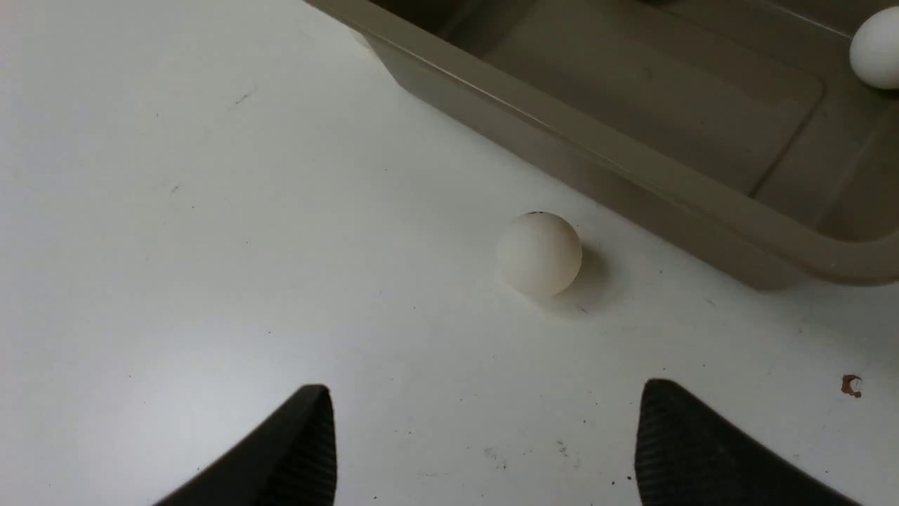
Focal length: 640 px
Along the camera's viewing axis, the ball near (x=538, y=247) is 0.282 metres out.
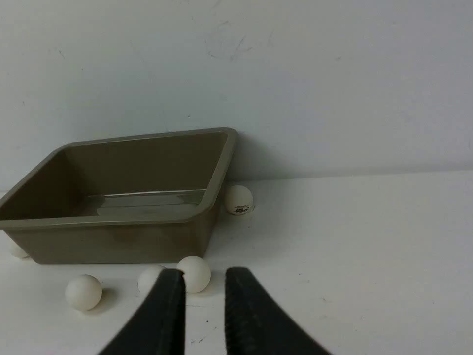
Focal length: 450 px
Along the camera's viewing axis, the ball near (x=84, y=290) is 0.458 metres out.
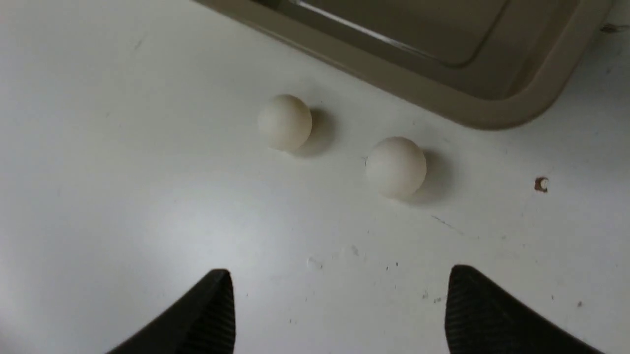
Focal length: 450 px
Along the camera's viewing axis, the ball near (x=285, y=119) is 0.310 metres out.
